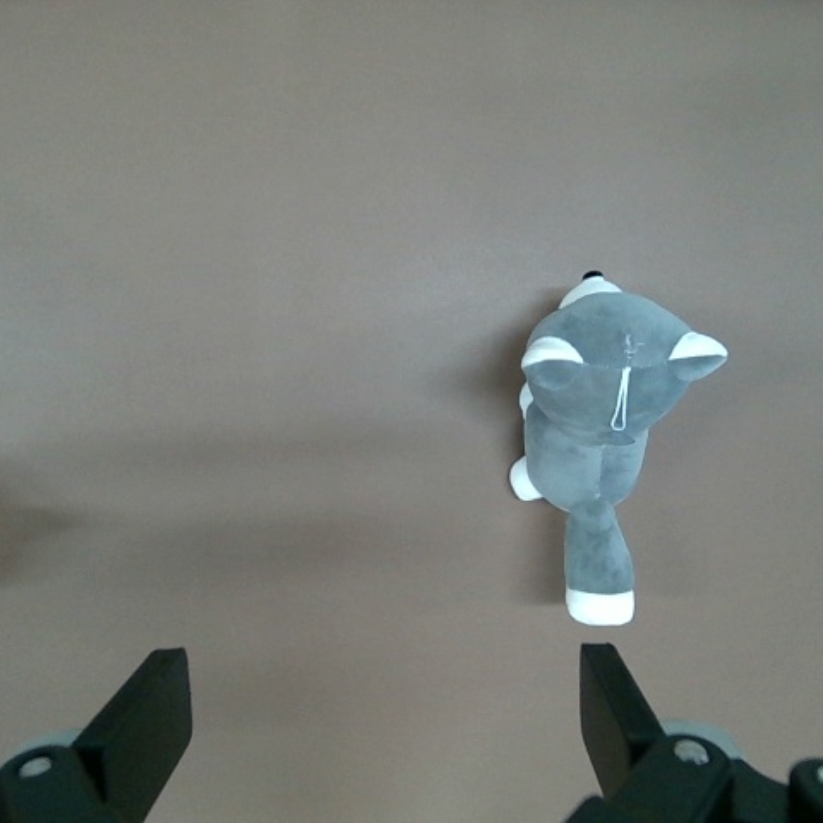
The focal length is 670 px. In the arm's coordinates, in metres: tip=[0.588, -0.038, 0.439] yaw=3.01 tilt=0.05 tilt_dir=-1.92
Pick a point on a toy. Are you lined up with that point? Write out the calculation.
Toy: pixel (609, 360)
Where the gripper would land: (408, 446)
Offset right in the picture ≈ 0.139 m
Offset up in the picture ≈ 0.074 m
Picture right, in the arm's axes = (cos(yaw), sin(yaw)) = (cos(3.01), sin(3.01)) = (-0.991, 0.131)
Picture up, in the arm's axes = (-sin(yaw), cos(yaw)) = (-0.131, -0.991)
Move = offset right · picture right + offset up · picture up = 0.139 · (-0.991, 0.131) + 0.074 · (-0.131, -0.991) = (-0.147, -0.055) m
Goal = tip + move = (0.588, -0.038) + (-0.147, -0.055) = (0.441, -0.093) m
Length of the move = √((-0.147)² + (-0.055)²) = 0.157 m
Lined up (within 0.02 m)? 0.157 ≥ 0.02, so no
